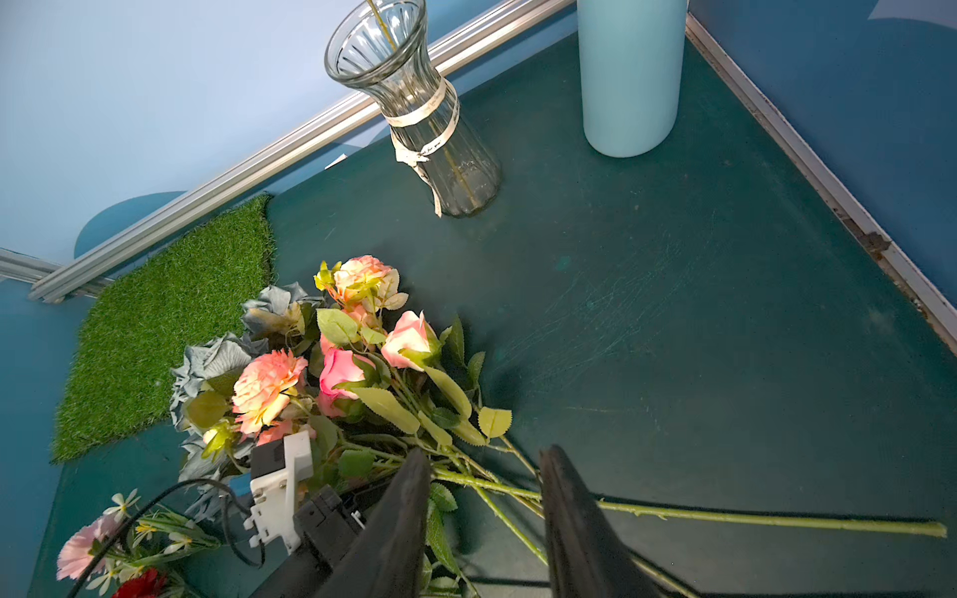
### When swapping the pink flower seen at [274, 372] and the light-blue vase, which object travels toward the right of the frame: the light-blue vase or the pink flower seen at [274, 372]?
The pink flower

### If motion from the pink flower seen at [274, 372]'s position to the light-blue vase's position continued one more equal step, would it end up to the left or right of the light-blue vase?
Right

